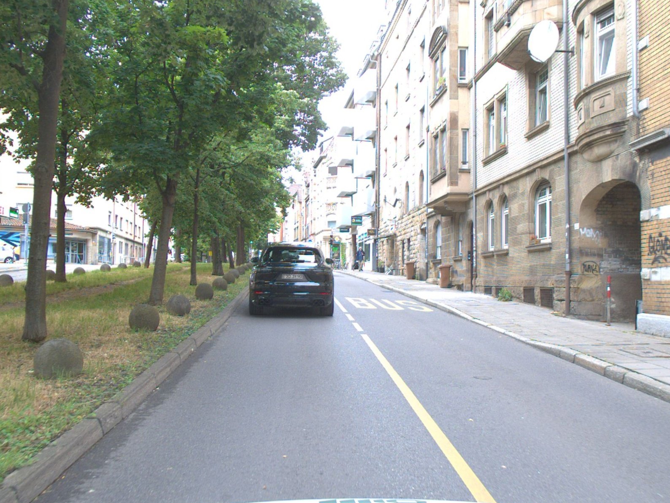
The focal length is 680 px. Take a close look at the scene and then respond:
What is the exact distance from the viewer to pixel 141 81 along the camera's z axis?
17317 mm

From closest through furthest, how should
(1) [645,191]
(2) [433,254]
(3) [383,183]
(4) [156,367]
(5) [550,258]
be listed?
(4) [156,367], (1) [645,191], (5) [550,258], (2) [433,254], (3) [383,183]

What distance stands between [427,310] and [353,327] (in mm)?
5592

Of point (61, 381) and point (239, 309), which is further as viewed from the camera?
point (239, 309)

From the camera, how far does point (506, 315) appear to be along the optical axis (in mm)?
16651

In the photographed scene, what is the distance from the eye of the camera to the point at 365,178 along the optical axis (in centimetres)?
5473

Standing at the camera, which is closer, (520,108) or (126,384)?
(126,384)

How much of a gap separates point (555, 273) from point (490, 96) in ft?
26.5

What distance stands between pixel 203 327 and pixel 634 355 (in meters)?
6.89

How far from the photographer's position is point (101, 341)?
9749mm

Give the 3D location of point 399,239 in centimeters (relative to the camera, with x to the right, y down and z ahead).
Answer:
(402, -72, 4238)

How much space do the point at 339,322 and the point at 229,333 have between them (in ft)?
9.99

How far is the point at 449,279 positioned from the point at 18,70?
2145 cm

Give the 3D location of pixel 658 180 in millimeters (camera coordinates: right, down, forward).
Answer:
(6120, -1268, 12847)

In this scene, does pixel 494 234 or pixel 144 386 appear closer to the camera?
pixel 144 386

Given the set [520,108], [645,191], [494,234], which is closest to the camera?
[645,191]

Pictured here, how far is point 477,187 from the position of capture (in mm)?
25039

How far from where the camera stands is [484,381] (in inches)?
326

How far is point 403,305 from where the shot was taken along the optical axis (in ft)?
67.1

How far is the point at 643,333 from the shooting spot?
1281 cm

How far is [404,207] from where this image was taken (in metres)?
41.1

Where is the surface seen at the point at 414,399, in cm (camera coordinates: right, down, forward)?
(83, 147, 712)

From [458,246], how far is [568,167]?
11470mm
